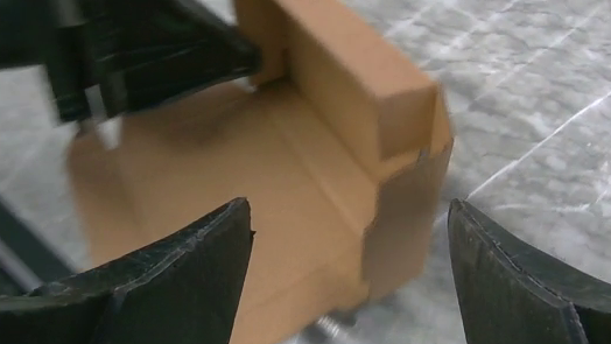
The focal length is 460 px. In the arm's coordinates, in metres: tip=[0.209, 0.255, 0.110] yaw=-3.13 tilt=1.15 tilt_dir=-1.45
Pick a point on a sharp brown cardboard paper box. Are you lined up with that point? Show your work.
Sharp brown cardboard paper box: at (336, 149)
Where the gripper would land if lowered straight down: (402, 236)
Gap right in the picture ≈ -0.030 m
Gap up in the picture ≈ 0.043 m
Picture right, in the arm's axes = (cos(yaw), sin(yaw)) = (cos(-3.13), sin(-3.13)) = (-1.000, -0.012)
Picture up, in the arm's axes = (-sin(yaw), cos(yaw)) = (0.012, -1.000)
Move = gap right × picture right + gap up × picture up = -0.030 × (-1.000, -0.012) + 0.043 × (0.012, -1.000) = (0.031, -0.043) m
Goal = tip + move = (0.209, 0.255) + (0.031, -0.043) = (0.240, 0.212) m
Distance to move = √(0.031² + (-0.043)²) = 0.053 m
Lined up (within 0.02 m)? 0.053 ≥ 0.02, so no
